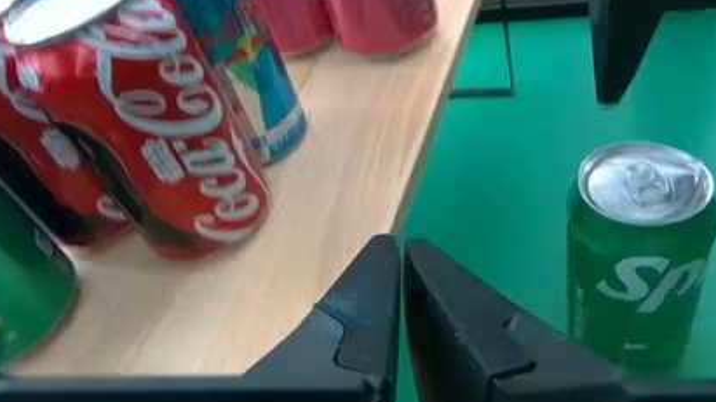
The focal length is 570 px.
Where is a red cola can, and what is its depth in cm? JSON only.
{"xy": [121, 79], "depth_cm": 19.8}
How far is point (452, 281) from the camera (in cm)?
8.4
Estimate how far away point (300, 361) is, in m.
0.060
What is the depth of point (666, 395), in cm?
3.4
